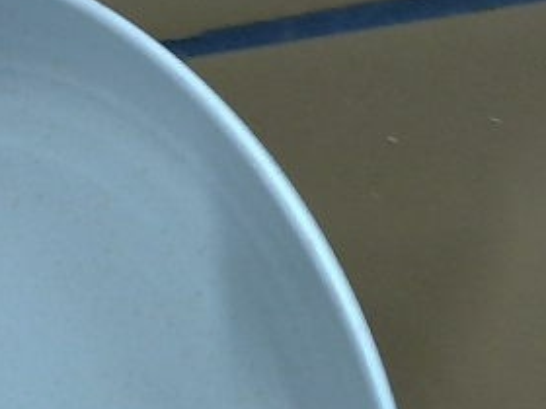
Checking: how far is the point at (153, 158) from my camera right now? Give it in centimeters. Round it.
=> Estimated at 18 centimeters.
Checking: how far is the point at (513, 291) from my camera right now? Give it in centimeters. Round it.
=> Estimated at 33 centimeters.
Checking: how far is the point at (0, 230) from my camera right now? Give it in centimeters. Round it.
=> Estimated at 20 centimeters.
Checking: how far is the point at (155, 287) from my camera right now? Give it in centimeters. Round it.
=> Estimated at 19 centimeters.
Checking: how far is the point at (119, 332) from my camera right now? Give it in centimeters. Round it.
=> Estimated at 19 centimeters.
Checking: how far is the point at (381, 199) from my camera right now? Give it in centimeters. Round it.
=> Estimated at 35 centimeters.
